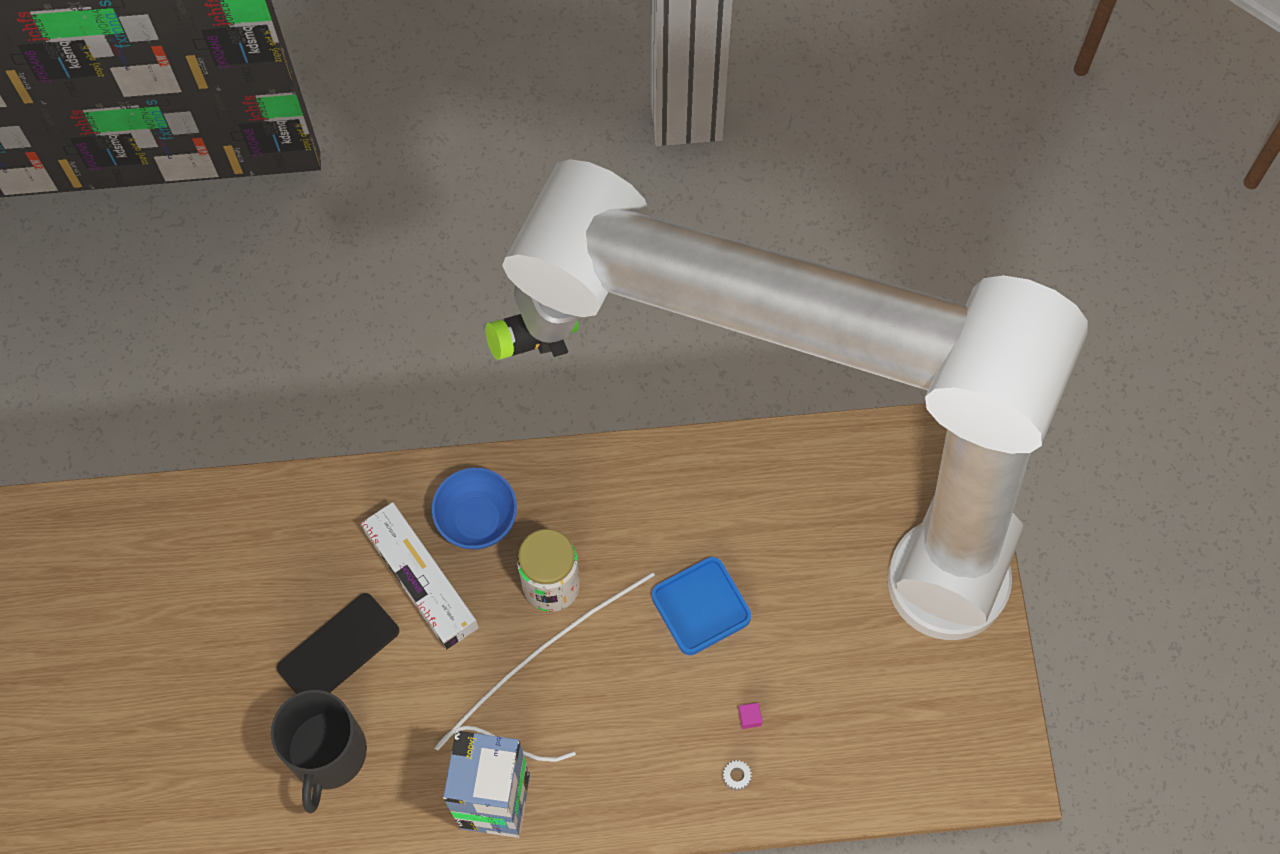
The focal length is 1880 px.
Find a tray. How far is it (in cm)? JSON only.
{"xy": [701, 606], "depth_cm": 224.1}
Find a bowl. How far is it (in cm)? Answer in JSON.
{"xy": [474, 508], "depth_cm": 228.6}
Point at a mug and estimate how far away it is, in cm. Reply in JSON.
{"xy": [318, 743], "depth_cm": 218.2}
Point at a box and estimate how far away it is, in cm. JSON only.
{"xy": [487, 783], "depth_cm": 197.0}
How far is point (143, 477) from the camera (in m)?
2.307
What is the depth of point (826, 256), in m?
3.418
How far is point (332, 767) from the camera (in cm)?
207.8
